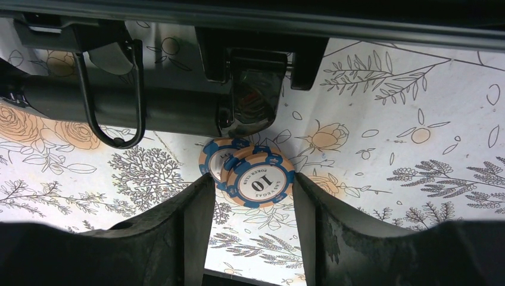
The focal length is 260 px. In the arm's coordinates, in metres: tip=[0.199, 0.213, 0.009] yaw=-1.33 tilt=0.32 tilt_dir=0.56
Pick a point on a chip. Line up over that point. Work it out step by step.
Chip: at (262, 175)
Going straight down, the gripper lands at: (253, 177)
Gap right in the picture: about 0.006 m
Gap up in the picture: about 0.011 m
Picture right, in the arm's axes = (cos(yaw), sin(yaw)) = (cos(-1.33), sin(-1.33)) = (0.238, -0.971)
Picture up, in the arm's axes = (-sin(yaw), cos(yaw)) = (0.971, 0.238)
Move = gap right * picture right + gap up * picture up = 0.006 * (0.238, -0.971) + 0.011 * (0.971, 0.238) = (0.012, -0.003) m
Target = tip + move = (0.199, 0.213) + (0.012, -0.003) = (0.211, 0.210) m
Length of the move = sqrt(0.012^2 + (-0.003)^2) = 0.012 m
Lined up before moving (within 0.02 m)? 0.012 < 0.02, so yes
